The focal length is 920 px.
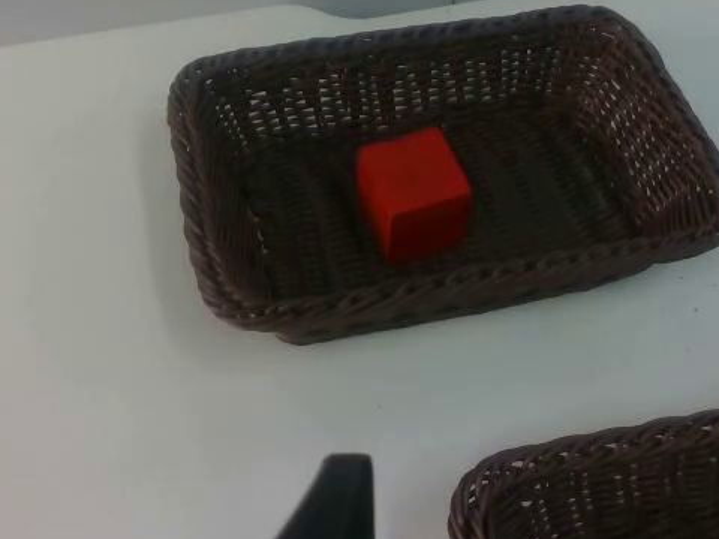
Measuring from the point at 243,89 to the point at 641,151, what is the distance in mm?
243

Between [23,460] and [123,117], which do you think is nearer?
[23,460]

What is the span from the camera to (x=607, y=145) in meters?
0.575

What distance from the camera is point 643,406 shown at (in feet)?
1.624

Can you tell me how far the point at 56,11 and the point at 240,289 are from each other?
0.298m

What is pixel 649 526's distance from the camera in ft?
1.457

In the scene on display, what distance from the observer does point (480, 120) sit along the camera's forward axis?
0.594m

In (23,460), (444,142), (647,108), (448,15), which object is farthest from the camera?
(448,15)

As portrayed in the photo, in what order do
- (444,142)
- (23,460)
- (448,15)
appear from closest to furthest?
(23,460)
(444,142)
(448,15)

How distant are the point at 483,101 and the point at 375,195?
0.446 ft

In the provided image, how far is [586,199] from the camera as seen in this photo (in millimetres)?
559

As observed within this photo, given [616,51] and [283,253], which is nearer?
[283,253]

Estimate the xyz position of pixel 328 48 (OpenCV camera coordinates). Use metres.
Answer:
(-0.018, -0.132, 0.550)

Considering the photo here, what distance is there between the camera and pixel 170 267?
54.4 centimetres

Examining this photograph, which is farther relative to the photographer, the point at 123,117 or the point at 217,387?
the point at 123,117

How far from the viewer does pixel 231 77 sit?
54.4cm

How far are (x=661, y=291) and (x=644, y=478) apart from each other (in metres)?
0.146

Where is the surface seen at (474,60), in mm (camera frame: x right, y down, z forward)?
(72, -131, 571)

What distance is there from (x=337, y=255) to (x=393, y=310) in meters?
0.086

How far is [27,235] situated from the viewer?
55.5cm

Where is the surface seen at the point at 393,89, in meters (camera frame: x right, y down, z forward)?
(0.021, -0.113, 0.571)

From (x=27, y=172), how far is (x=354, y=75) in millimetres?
212

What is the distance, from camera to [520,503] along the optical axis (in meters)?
0.098
